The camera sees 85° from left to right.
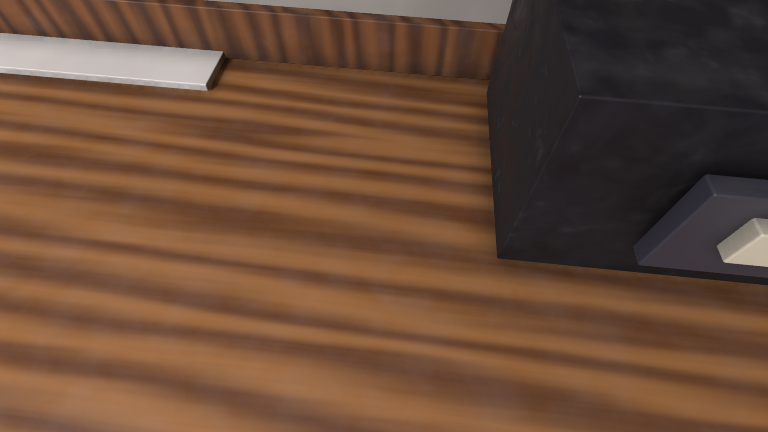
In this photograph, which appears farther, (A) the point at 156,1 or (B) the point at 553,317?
(A) the point at 156,1

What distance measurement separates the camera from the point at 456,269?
1.467ft

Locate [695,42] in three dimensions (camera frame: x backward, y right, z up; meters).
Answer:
(-0.315, 0.235, 0.131)

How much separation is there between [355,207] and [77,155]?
360 mm

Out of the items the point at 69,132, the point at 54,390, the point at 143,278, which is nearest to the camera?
the point at 54,390

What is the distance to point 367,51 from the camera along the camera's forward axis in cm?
61.3

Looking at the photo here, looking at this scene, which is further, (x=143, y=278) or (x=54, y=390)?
(x=143, y=278)

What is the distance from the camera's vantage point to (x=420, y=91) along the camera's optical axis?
61.4 cm

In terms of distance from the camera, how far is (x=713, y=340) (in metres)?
0.410

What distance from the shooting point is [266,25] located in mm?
595

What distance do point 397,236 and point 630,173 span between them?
9.21 inches

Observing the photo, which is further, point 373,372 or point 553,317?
point 553,317

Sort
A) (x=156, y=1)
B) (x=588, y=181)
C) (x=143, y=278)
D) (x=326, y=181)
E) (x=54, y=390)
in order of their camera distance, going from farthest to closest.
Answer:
(x=156, y=1)
(x=326, y=181)
(x=143, y=278)
(x=54, y=390)
(x=588, y=181)

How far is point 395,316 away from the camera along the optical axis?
0.415 m

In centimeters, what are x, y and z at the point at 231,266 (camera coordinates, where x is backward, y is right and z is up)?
(-44.2, -16.1, -5.3)

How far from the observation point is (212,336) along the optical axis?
1.308ft

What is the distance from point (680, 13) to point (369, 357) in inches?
15.50

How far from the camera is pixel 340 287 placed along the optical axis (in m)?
0.431

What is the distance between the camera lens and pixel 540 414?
0.367m

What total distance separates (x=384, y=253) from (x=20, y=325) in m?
0.359

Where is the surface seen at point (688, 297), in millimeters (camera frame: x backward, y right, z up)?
(-435, 317, -85)

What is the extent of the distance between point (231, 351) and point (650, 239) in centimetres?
38.3

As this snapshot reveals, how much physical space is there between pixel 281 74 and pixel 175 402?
0.460 m
